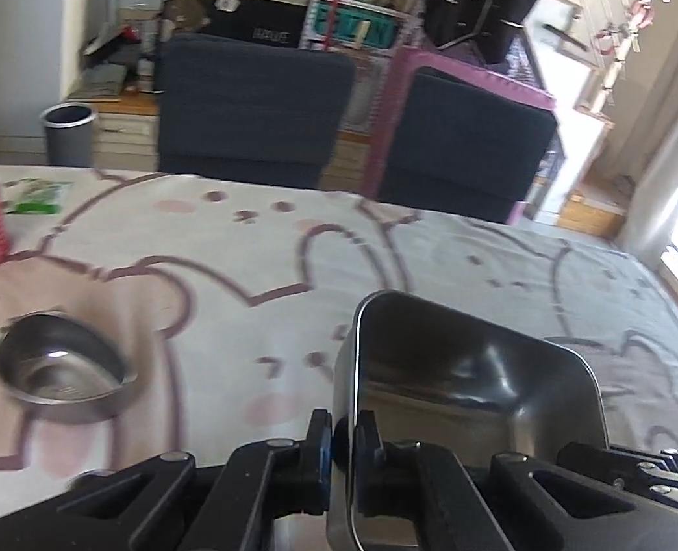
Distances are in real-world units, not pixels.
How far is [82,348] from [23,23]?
6.559ft

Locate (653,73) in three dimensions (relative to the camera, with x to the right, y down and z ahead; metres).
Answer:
(1.991, -1.334, 2.430)

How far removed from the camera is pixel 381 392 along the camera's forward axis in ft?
0.681

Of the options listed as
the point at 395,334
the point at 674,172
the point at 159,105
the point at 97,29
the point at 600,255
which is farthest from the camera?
the point at 674,172

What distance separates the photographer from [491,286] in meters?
0.597

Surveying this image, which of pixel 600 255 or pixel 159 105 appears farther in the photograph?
pixel 159 105

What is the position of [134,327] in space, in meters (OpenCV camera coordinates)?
(-0.183, 0.044, 0.406)

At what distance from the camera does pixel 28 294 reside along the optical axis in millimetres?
397

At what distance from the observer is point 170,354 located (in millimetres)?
395

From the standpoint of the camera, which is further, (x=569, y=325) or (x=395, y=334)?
(x=569, y=325)

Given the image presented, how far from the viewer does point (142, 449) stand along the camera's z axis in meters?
0.322

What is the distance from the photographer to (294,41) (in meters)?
1.881

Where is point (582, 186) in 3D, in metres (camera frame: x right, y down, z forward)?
(1.451, -0.550, 2.614)

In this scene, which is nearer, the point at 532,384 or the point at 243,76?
the point at 532,384

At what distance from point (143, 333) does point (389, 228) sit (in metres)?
0.349

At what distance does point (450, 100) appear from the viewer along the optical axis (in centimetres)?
103.4

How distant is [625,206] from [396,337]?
3.051 metres

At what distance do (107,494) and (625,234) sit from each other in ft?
10.208

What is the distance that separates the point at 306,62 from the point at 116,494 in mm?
937

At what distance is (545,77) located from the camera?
6.573 feet

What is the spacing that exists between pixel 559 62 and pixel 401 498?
237.0cm

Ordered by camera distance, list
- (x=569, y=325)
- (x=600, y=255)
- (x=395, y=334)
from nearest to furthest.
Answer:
(x=395, y=334), (x=569, y=325), (x=600, y=255)

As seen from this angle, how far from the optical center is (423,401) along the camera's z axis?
0.212 m
